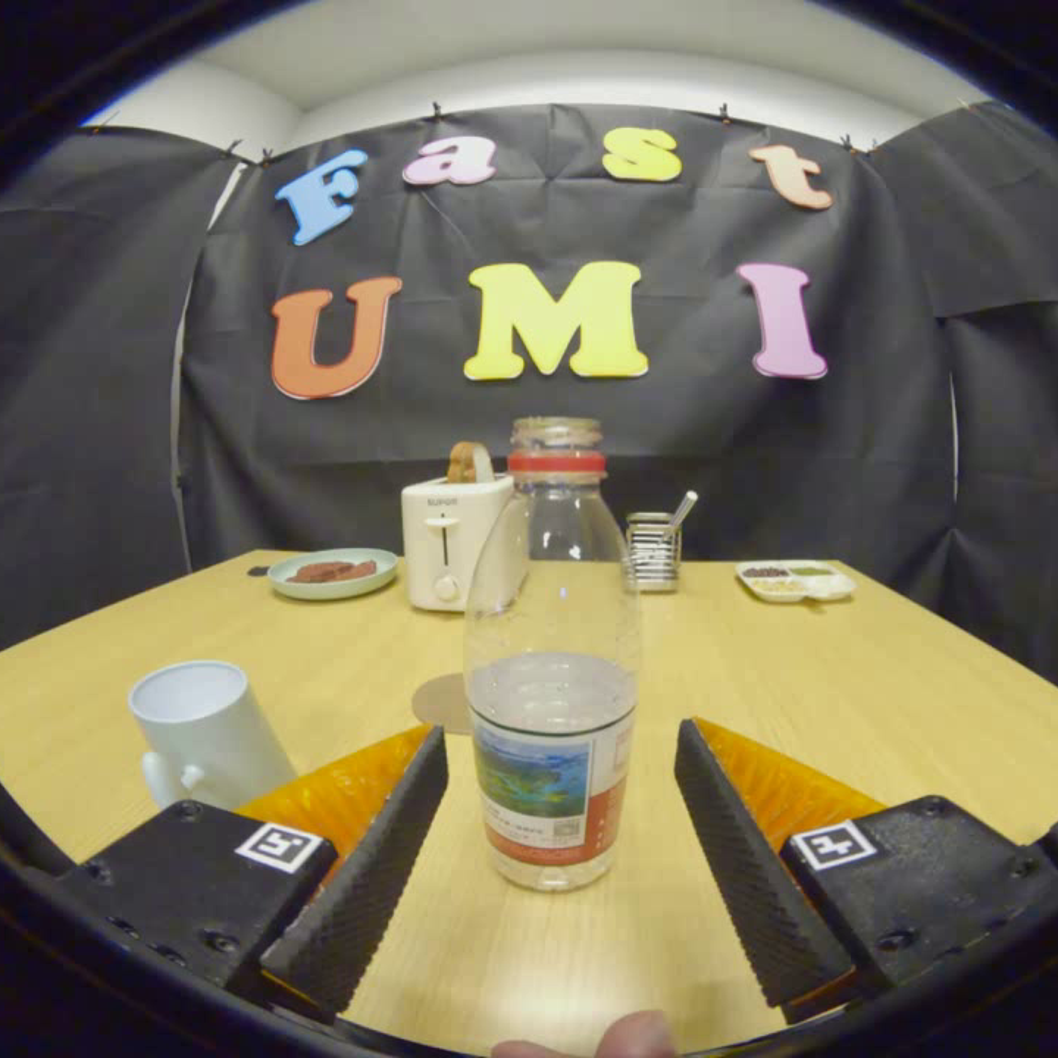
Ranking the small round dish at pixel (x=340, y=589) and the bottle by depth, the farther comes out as the small round dish.
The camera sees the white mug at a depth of 191 mm.
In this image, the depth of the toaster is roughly 518 mm.
